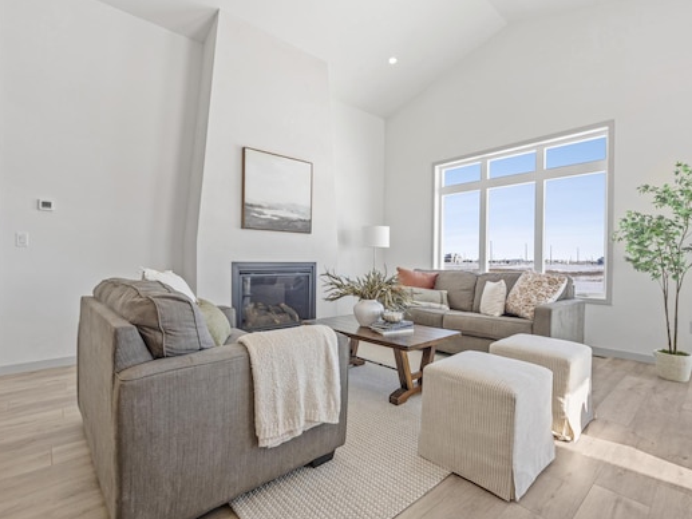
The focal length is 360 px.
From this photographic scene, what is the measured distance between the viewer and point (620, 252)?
345 cm

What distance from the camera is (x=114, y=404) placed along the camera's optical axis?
3.64 ft

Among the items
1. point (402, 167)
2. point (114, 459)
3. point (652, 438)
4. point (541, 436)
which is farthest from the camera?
point (402, 167)

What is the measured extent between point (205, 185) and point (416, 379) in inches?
104

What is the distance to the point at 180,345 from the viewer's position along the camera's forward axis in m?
1.29

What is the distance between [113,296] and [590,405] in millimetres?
2630

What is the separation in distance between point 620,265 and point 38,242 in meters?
5.28

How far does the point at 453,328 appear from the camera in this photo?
3497 millimetres

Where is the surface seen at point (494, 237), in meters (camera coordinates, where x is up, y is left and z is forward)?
(0.29, -1.96, 4.67)

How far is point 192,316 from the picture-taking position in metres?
1.35

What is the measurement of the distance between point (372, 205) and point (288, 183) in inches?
74.4

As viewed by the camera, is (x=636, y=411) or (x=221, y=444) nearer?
(x=221, y=444)

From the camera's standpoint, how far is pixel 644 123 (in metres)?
3.32

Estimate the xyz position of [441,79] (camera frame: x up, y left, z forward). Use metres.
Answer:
(2.54, -1.35, 5.02)

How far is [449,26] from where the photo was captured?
4204mm

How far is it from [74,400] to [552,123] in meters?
5.03

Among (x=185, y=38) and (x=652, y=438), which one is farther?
(x=185, y=38)

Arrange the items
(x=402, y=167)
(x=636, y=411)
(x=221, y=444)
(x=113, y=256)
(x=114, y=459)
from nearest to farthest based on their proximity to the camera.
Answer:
(x=114, y=459)
(x=221, y=444)
(x=636, y=411)
(x=113, y=256)
(x=402, y=167)

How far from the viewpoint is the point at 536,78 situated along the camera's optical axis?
160 inches

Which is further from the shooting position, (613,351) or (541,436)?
(613,351)

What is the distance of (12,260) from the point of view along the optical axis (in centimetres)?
297

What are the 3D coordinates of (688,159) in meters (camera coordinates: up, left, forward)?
(0.89, -3.05, 3.09)

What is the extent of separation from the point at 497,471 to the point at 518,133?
392 cm
